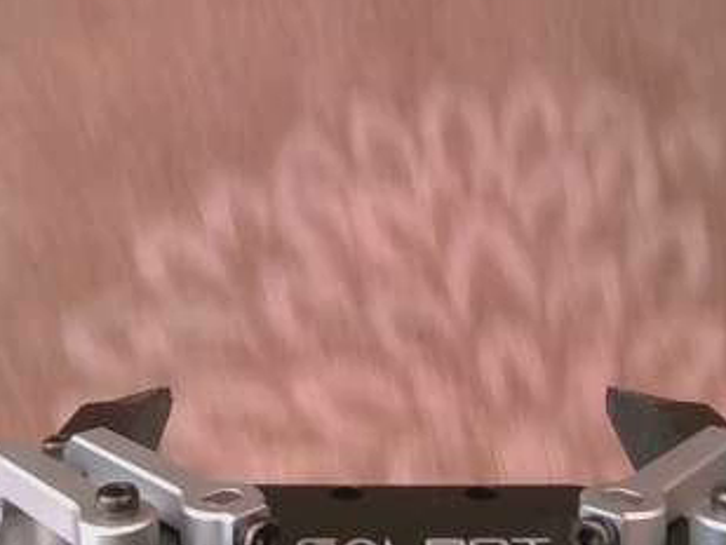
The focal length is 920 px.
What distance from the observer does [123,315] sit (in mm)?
412

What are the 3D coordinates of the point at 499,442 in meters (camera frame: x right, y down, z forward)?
(0.053, 0.066, 0.366)

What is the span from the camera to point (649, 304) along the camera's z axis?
1.283 ft

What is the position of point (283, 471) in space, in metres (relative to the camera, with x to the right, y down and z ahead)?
(-0.032, 0.077, 0.368)

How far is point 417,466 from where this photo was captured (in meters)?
0.364

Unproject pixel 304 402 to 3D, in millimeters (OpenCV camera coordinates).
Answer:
(-24, 52, 379)

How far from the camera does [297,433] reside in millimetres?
373

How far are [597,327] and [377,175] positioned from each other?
0.409 feet

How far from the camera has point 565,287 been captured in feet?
1.304

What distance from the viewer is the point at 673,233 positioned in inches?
16.09

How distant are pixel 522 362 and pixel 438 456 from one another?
0.172 ft

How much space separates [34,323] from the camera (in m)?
0.415

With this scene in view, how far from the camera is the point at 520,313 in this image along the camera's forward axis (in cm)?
39.3

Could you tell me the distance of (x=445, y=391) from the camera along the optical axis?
37.7 cm
